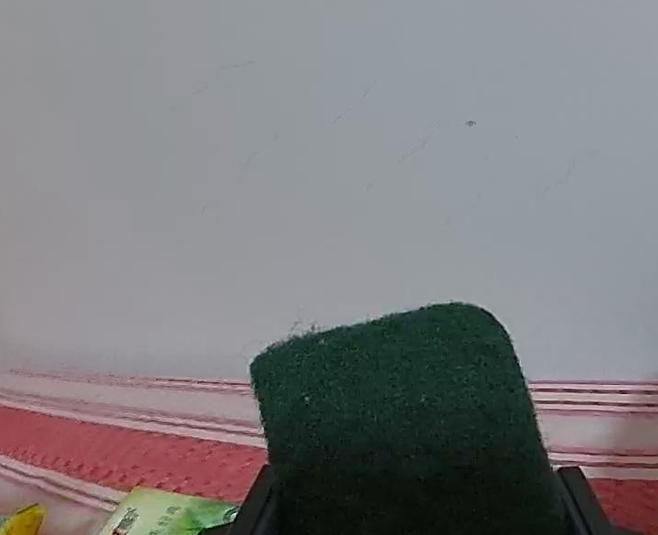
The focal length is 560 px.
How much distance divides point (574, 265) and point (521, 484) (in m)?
0.194

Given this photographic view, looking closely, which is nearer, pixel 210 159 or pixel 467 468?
pixel 467 468

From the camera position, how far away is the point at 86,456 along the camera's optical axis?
1.091ft

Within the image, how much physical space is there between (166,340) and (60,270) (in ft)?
0.361

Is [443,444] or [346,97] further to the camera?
[346,97]

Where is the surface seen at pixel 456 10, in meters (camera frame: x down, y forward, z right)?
(-0.116, 0.230, 0.053)

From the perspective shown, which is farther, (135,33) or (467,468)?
(135,33)

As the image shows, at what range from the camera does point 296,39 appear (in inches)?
10.40

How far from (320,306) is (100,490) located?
0.172 metres

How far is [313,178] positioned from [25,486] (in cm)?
26.9

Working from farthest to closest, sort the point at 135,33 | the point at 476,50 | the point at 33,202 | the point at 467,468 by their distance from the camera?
1. the point at 33,202
2. the point at 135,33
3. the point at 476,50
4. the point at 467,468

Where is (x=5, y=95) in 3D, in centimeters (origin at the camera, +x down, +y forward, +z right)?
(-13.0, 35.5, -24.1)

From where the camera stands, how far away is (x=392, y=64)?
0.827 ft

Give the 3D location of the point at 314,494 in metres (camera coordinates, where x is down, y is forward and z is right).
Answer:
(0.041, 0.097, -0.003)

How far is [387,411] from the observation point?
3.96 inches

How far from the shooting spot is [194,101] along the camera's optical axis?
302 mm

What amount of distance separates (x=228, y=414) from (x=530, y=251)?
20.7cm

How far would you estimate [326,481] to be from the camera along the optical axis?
3.82 inches

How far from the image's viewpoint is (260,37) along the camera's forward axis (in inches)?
10.65

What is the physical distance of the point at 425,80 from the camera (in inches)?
9.85

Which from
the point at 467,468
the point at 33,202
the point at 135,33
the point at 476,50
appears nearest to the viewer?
the point at 467,468

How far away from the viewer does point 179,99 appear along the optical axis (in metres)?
0.304

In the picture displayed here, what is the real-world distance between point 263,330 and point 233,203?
0.272ft
